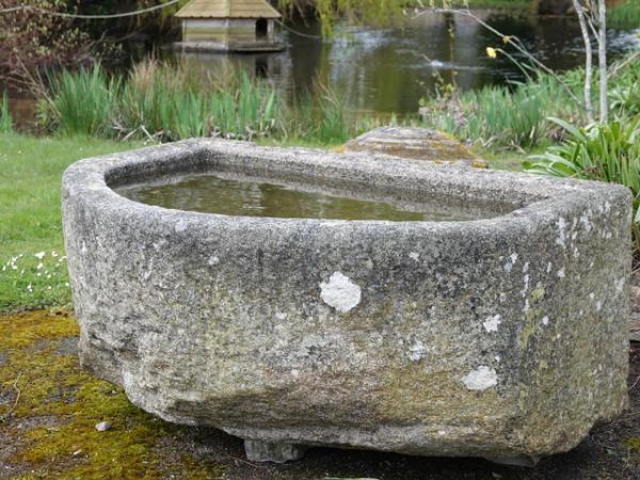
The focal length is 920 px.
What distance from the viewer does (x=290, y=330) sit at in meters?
2.65

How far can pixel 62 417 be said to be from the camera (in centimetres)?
334

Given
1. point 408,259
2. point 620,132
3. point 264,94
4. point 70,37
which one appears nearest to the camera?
point 408,259

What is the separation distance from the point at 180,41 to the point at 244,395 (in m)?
17.9

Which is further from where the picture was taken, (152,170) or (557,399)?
(152,170)

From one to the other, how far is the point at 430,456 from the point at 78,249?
132 cm

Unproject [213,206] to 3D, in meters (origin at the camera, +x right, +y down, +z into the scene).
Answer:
(-0.40, -0.13, 3.50)

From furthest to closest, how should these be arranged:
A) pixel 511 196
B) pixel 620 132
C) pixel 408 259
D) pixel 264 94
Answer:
pixel 264 94 → pixel 620 132 → pixel 511 196 → pixel 408 259

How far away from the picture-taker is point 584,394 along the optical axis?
2.88m

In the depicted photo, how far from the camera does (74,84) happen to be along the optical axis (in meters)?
9.17

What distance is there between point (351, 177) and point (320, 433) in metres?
1.20

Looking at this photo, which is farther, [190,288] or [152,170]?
[152,170]

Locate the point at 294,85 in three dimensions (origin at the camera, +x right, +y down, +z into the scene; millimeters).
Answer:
(-399, -2455, 14633)

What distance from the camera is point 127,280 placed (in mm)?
2816

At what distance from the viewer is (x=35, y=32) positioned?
14883 millimetres

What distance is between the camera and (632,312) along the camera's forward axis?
4.10m

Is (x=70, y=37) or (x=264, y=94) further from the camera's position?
(x=70, y=37)

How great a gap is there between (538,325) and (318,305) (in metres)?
0.64

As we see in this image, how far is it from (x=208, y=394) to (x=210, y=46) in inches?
578

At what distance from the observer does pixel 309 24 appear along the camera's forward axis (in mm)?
24812

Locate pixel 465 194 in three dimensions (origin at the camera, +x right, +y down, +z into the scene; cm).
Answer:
(53, -17, 335)

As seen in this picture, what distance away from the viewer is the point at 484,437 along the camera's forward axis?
2693mm

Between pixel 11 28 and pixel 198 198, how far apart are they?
1230cm
